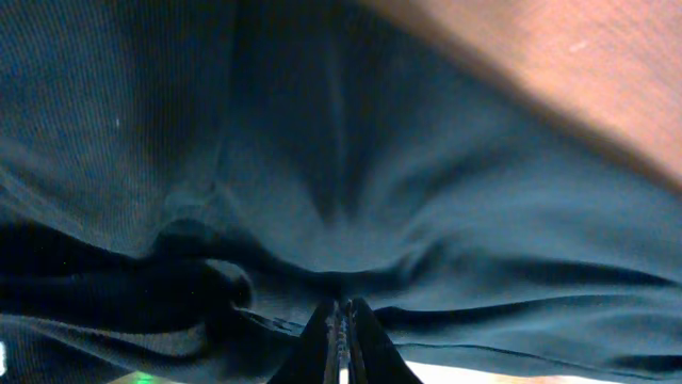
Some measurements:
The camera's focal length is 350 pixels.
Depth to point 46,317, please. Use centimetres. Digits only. 12.1
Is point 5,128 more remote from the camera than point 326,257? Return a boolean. false
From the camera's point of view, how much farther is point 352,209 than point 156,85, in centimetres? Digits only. 5.0
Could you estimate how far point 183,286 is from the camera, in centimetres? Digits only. 14.3
